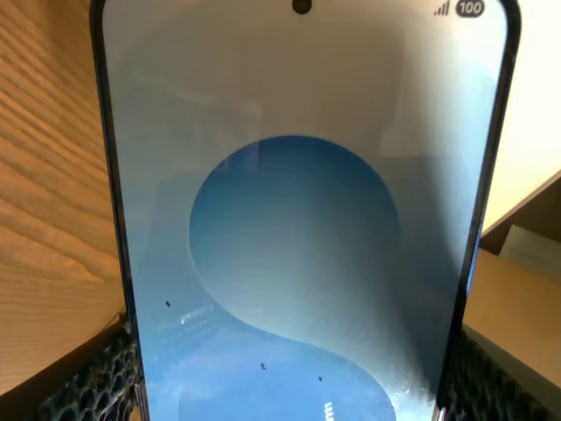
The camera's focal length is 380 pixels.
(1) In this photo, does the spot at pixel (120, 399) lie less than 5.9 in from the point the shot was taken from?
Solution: Yes.
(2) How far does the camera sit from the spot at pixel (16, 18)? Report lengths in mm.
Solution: Around 195 mm.
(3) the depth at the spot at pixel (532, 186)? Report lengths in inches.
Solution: Around 20.8 in.
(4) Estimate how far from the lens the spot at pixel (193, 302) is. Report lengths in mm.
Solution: Around 86 mm.
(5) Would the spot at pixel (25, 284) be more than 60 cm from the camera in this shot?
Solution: No.
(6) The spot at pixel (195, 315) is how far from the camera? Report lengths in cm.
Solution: Around 8.7 cm.
